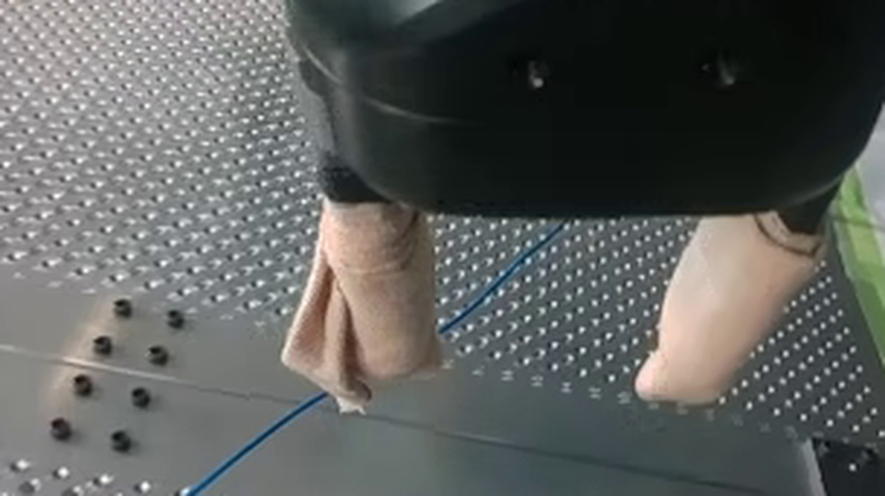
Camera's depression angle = 40 degrees
